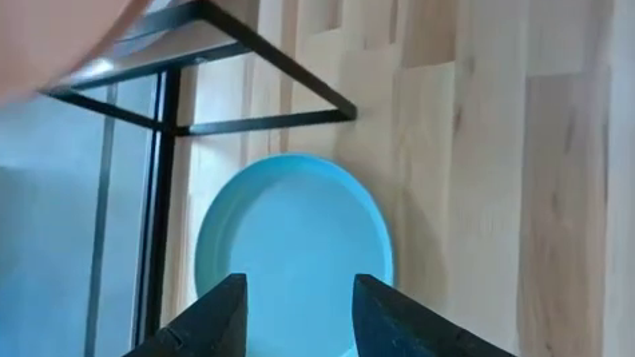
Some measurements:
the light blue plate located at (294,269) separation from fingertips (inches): 10
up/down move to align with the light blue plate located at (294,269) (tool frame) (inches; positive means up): -4
